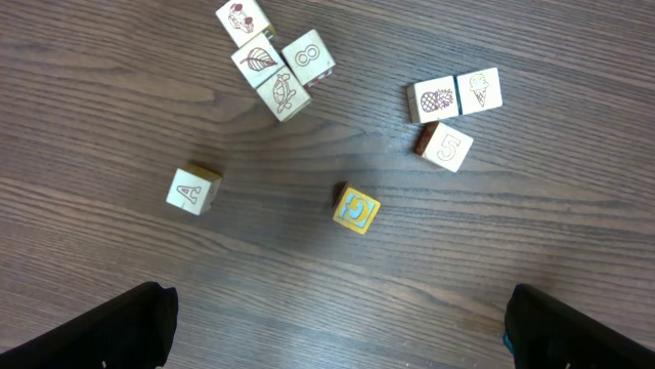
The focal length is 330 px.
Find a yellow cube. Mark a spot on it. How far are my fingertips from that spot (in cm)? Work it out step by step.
Where the fingertips would meet: at (325, 303), depth ~ 9.5 cm
Yellow cube: at (358, 206), depth ~ 26.5 cm
Ahead = object depth - fingertip depth = 26.5 - 9.5 = 17.0 cm
Right of the fingertips ~ 2.5 cm
Down from the fingertips ~ -1.7 cm
Distance = sqrt(ahead**2 + right**2 + down**2) = sqrt(17.0**2 + 2.5**2 + (-1.7)**2) = 17.3 cm
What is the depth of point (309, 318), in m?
0.316
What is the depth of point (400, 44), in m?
0.272
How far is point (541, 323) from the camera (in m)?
0.078
